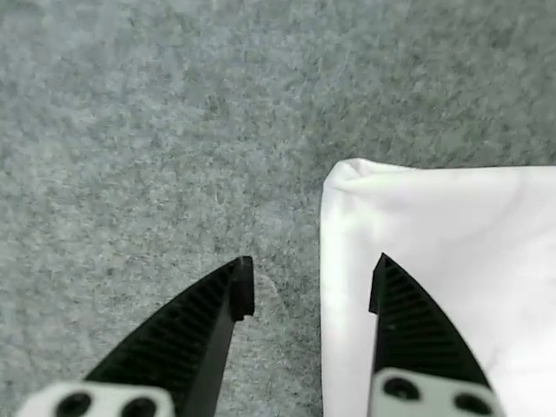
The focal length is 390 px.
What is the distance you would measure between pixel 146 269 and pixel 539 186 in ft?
0.563

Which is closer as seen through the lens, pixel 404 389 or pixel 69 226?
pixel 404 389

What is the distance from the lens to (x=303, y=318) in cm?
18.6

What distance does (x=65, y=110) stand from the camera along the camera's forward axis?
16.1 cm

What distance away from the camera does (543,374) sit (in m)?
0.191

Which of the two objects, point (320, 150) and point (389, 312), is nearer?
point (389, 312)

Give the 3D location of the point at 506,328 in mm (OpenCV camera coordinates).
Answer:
(110, 58, 183)

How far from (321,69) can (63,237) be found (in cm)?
13.1

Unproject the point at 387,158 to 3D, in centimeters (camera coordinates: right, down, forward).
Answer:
(5.1, -1.9, 16.7)

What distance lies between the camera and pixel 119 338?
0.188m

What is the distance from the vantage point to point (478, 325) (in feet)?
0.597

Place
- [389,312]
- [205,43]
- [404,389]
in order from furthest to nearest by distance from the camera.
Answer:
[205,43], [389,312], [404,389]

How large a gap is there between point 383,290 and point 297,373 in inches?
4.07

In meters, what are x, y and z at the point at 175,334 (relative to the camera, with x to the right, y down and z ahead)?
(-0.022, 0.031, 0.093)

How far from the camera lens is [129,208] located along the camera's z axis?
0.171 m

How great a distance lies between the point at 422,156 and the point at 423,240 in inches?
1.41

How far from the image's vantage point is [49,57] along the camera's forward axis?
156 mm

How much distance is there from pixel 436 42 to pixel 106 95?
13.3cm

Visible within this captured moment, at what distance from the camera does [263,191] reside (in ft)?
0.556

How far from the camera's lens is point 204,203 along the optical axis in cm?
17.0

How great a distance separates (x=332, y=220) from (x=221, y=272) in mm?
65

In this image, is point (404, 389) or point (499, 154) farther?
point (499, 154)

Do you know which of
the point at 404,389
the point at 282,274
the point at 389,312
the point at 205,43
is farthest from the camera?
the point at 282,274
